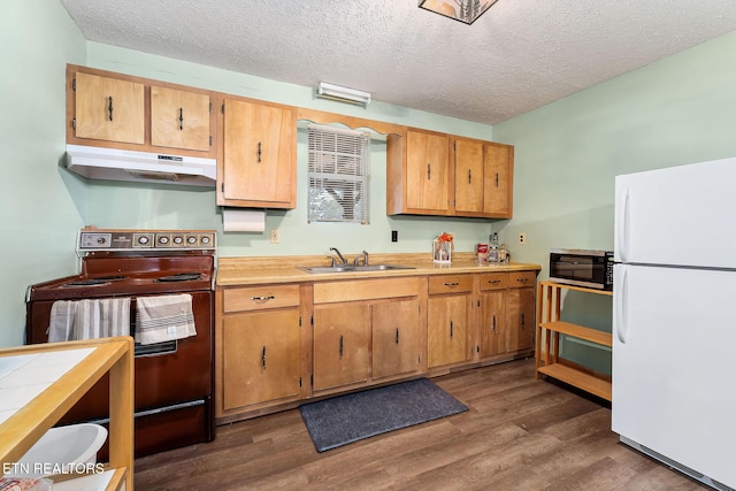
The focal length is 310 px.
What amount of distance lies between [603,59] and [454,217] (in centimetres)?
175

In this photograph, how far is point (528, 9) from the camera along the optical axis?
5.74 feet

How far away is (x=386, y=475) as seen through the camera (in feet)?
5.06

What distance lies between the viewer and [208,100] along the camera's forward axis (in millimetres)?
2090

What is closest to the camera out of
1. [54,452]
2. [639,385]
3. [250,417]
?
[54,452]

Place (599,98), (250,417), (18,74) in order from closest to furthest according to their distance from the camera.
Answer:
(18,74), (250,417), (599,98)

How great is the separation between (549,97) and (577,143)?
0.52m

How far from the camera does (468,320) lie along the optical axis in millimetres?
2732

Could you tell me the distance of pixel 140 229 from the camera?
218 cm

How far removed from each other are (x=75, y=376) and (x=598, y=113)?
355cm

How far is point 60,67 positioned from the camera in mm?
1732

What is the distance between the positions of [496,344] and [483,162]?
6.00ft

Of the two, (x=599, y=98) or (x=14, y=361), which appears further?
(x=599, y=98)

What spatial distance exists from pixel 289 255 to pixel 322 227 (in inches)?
15.8

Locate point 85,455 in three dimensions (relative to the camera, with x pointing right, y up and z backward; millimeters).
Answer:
(-902, -672, -979)

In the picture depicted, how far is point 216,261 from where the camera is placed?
7.82ft

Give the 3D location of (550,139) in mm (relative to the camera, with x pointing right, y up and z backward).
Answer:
(1791, 1040, -3010)

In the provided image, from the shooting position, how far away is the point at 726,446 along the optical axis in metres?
1.40

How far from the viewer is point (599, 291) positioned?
2.20 meters

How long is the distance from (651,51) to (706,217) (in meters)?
1.44

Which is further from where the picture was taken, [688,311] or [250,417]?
[250,417]

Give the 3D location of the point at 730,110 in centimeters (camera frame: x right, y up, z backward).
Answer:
(226, 84, -191)

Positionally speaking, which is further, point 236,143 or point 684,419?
point 236,143
